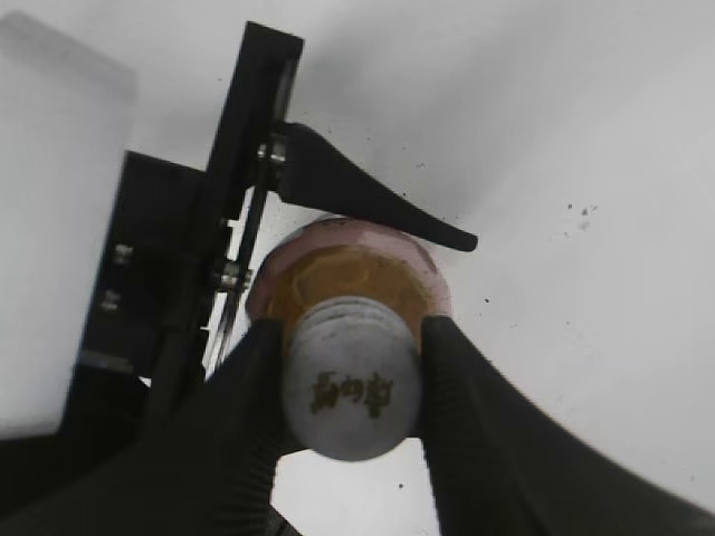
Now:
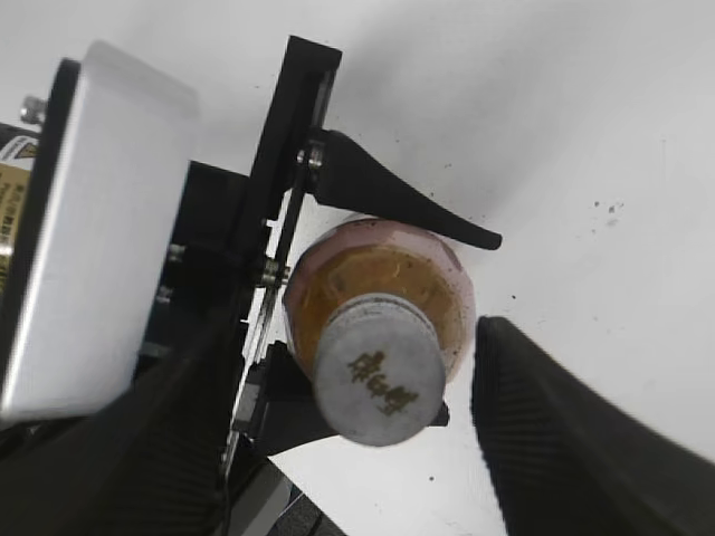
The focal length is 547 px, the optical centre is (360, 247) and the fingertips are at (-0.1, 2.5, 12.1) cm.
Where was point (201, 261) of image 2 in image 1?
[153, 264]
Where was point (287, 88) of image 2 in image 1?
[245, 78]
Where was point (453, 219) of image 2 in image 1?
[427, 219]
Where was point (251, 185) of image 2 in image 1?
[208, 182]
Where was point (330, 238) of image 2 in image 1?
[296, 239]
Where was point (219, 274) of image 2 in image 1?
[172, 278]
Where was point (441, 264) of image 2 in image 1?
[416, 265]
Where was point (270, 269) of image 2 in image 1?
[231, 272]
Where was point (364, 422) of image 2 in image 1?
[335, 435]
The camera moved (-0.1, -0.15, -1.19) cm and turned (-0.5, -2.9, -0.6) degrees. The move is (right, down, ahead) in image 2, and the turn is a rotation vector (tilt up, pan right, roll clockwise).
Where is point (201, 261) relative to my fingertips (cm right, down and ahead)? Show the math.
In image 1: (153, 264)
Lens distortion: small
Without the rotation = (153, 264) rotated by (0.5, 2.9, 0.6) degrees = (184, 257)
Shift in x = 184 - 201 = -17 px
Pixels from centre = 184 - 360 = -176 px
Depth = (focal length · move right - pixels from centre · move ahead) / shift = (547 · (-0.1) - (-176) · (-1.19)) / (-17) = (-54.7 - 209.44) / (-17) = -264.14 / (-17) = 15.5 cm
Right of the camera = (x - centre x) · depth / focal length = (201 - 360) · 15.5 / 547 = -4.5 cm
Down from the camera = (y - centre y) · depth / focal length = (261 - 247) · 15.5 / 547 = 0.4 cm
From the fingertips = (right, down, depth) - fingertips = (-4.5, 0.4, 15.5) - (-0.1, 2.5, 12.1) = (-4.4, -2.1, 3.4) cm
Between the fingers? no
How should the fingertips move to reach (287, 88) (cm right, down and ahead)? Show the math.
In image 1: (245, 78)
Lens distortion: small
Without the rotation = (245, 78) rotated by (0.5, 2.9, 0.6) degrees = (275, 73)
Shift in y = 73 - 88 = -15 px
Pixels from centre = 73 - 247 = -174 px
Depth = (focal length · move down - pixels from centre · move ahead) / shift = (547 · (-0.15) - (-174) · (-1.19)) / (-15) = (-82.05 - 207.06) / (-15) = -289.11 / (-15) = 19.3 cm
Right of the camera = (x - centre x) · depth / focal length = (287 - 360) · 19.3 / 547 = -2.6 cm
Down from the camera = (y - centre y) · depth / focal length = (88 - 247) · 19.3 / 547 = -5.6 cm
From the fingertips = (right, down, depth) - fingertips = (-2.6, -5.6, 19.3) - (-0.1, 2.5, 12.1) = (-2.5, -8.1, 7.2) cm
Between the fingers? no
